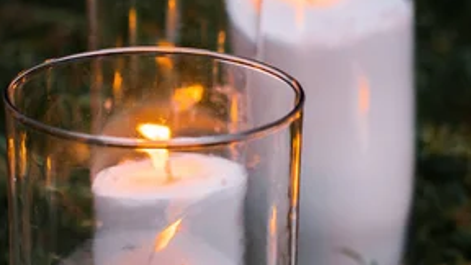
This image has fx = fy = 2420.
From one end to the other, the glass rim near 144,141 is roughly ten centimetres.
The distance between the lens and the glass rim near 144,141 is seventy-nine centimetres.
